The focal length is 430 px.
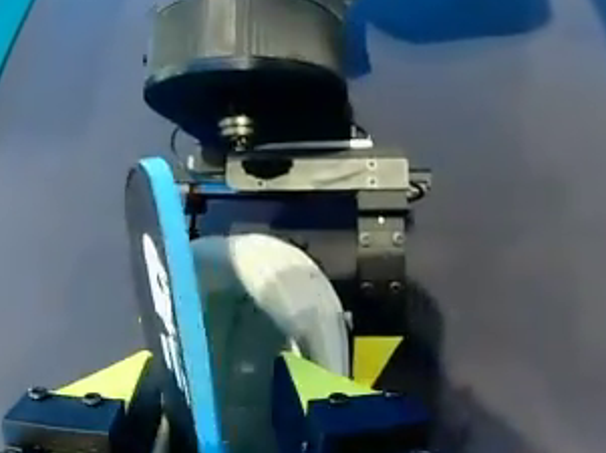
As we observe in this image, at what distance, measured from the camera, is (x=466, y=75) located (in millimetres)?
267

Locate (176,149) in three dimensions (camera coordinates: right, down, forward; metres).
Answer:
(-0.085, -0.052, 0.276)

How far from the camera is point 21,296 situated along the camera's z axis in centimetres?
25.1

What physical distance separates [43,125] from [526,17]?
0.41 m

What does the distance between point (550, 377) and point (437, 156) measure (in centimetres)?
14.8

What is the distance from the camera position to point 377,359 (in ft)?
0.55

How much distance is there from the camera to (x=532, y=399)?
0.645 feet

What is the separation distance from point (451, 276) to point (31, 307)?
0.27m

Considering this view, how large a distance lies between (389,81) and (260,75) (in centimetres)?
18.5

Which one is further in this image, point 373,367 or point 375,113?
point 375,113

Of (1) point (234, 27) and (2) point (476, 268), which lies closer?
(1) point (234, 27)

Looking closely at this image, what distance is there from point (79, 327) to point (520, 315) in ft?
0.87

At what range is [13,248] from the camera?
0.867 feet

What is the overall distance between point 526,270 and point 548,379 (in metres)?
0.06

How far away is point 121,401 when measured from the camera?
8.1cm

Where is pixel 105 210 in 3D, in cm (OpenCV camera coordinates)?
(-13.2, -1.0, 26.5)

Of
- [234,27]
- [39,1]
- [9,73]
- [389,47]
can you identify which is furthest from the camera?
[39,1]

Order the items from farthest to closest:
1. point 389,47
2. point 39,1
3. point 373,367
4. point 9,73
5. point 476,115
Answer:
point 39,1 > point 9,73 > point 389,47 > point 476,115 > point 373,367

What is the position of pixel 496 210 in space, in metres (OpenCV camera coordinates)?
(0.116, -0.007, 0.235)

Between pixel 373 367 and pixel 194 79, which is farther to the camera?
pixel 373 367

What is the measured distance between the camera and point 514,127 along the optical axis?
25.0cm

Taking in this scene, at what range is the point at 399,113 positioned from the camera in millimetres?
263

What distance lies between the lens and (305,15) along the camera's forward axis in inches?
4.47
